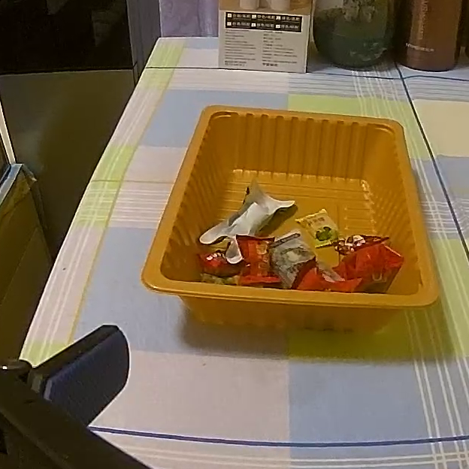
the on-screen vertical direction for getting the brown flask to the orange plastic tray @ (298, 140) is down
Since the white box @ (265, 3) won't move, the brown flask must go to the left in the image to meet it.
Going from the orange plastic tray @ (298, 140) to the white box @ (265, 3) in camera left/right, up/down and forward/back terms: 0.05 metres to the left, 0.21 metres up and 0.16 metres forward.
